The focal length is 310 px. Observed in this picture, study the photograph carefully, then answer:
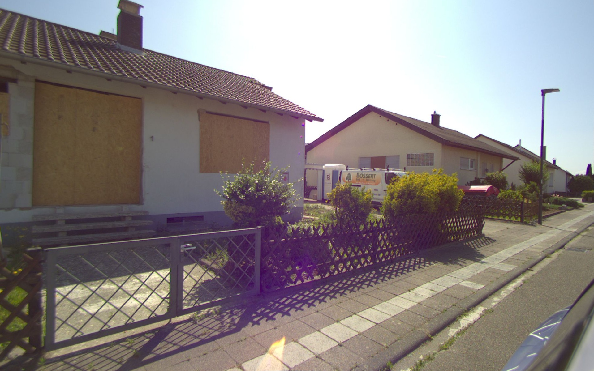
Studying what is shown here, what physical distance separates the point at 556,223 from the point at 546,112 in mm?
4218

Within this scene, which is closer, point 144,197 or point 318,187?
point 144,197

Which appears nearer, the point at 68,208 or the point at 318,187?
the point at 68,208

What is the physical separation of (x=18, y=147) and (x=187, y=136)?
3.34m

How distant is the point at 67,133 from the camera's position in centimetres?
661

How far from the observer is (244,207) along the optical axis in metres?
4.81

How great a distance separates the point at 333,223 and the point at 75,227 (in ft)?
19.3

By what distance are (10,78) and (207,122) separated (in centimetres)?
396

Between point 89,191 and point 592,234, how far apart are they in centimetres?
1436

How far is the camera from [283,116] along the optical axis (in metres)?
10.1

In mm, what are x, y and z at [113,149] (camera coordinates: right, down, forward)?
(-4191, -735, 7163)

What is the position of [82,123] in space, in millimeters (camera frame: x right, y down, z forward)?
(-4652, -1247, 6771)

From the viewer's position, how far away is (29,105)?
5.96 meters

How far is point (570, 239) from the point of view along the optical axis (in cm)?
866

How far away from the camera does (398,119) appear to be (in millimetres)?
19595

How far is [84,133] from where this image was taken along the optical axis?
22.3 feet

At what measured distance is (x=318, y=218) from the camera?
32.8ft

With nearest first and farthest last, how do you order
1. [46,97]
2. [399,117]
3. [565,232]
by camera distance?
[46,97] < [565,232] < [399,117]

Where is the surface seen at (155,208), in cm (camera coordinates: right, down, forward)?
(-336, 63, 753)

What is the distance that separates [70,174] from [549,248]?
11033mm

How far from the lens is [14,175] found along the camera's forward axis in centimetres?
586

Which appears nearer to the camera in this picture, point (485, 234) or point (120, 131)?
point (120, 131)

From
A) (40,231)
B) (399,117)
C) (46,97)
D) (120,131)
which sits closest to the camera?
(40,231)
